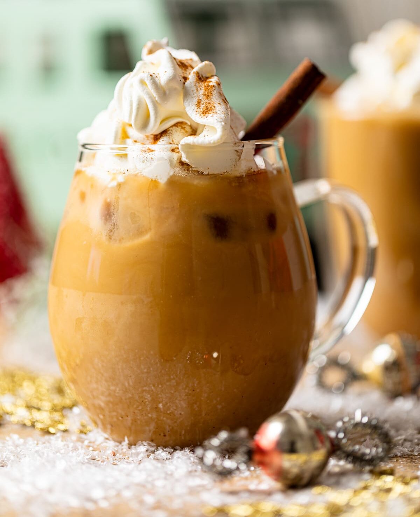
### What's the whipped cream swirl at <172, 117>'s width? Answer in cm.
approx. 5.0 cm

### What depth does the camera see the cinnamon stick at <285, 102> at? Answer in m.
approx. 0.401 m

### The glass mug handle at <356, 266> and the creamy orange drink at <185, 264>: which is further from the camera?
the glass mug handle

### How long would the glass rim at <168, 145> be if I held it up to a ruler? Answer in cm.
approx. 6.8 cm

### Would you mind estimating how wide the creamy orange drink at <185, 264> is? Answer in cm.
approx. 10.8 cm

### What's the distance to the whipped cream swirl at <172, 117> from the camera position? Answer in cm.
approx. 37.2 cm

